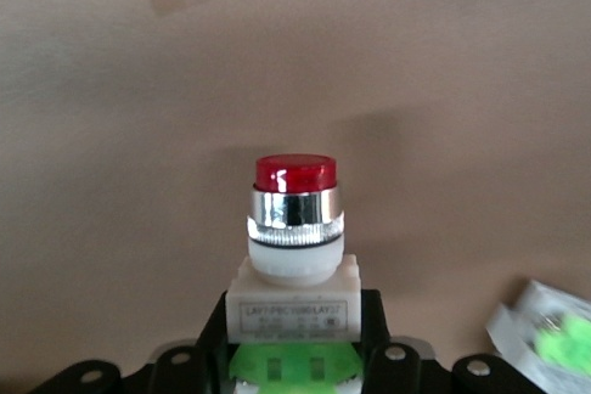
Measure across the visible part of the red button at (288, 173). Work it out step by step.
Physical size ~ 2.4 cm
Opposite edges: (257, 173), (336, 173)
Apparent size = 336 - 257 = 79 px
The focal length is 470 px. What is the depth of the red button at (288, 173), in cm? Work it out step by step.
Distance from the camera = focal length * physical size / apparent size = 470 * 2.4 / 79 = 14.3 cm
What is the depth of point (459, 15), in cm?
16.1
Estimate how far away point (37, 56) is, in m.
0.161
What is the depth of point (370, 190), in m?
0.180
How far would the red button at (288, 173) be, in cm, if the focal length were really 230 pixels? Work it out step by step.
Distance from the camera = focal length * physical size / apparent size = 230 * 2.4 / 79 = 7.0 cm
